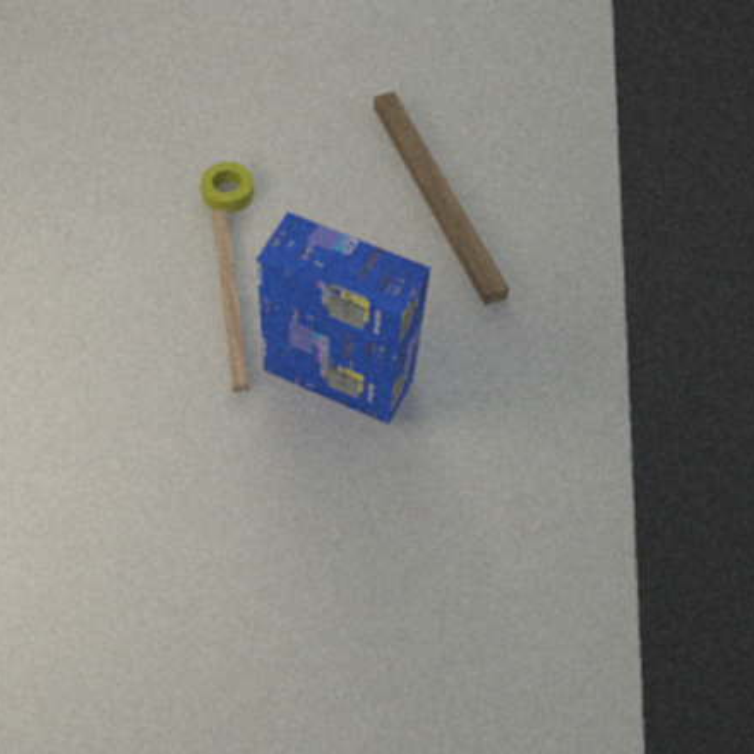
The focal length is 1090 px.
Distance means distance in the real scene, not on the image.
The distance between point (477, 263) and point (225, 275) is 255 mm.
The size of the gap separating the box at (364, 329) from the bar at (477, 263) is 116 mm.
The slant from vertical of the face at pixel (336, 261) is 90°.
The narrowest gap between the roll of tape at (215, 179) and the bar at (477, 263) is 166 mm.
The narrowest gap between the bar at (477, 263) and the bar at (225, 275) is 206 mm.
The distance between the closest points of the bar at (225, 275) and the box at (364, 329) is 16 mm.
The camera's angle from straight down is 33°.
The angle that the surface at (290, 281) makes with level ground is 89°.
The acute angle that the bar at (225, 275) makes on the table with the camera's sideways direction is 80°.
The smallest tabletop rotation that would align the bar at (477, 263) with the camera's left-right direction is 68°.
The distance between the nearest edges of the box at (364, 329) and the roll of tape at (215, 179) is 162 mm.
